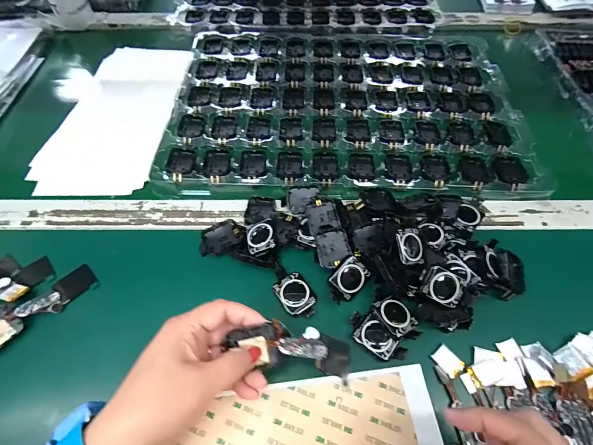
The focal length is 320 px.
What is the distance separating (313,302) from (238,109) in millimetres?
301

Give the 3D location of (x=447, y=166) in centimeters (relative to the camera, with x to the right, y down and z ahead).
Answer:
(19.1, -7.1, 41.0)

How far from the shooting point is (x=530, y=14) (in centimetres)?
63.2

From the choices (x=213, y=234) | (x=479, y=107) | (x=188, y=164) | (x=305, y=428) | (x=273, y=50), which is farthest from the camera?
(x=273, y=50)

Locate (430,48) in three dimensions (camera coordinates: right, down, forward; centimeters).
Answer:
(22.9, -29.7, 55.2)

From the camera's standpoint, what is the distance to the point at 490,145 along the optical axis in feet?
1.42

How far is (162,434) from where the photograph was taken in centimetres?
19.4

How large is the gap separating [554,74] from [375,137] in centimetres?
34.5

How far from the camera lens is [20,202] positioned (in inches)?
15.19

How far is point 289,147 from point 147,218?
0.20 metres

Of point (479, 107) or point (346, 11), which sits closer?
point (479, 107)

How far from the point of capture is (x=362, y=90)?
0.49m

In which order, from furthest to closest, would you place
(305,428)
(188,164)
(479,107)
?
(479,107) > (188,164) > (305,428)

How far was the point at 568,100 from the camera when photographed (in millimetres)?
495

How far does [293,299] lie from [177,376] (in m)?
0.14

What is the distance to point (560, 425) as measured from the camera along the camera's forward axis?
258 mm

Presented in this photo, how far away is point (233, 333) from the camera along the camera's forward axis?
0.826 feet

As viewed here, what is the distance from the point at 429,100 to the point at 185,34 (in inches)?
17.04

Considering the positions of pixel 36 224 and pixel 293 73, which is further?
pixel 293 73

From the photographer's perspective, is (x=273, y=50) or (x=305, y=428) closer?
(x=305, y=428)

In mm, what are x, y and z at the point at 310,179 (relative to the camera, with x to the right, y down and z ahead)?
(17, -53, 399)

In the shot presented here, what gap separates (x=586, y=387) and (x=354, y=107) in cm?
39.8

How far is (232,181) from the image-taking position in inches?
15.69
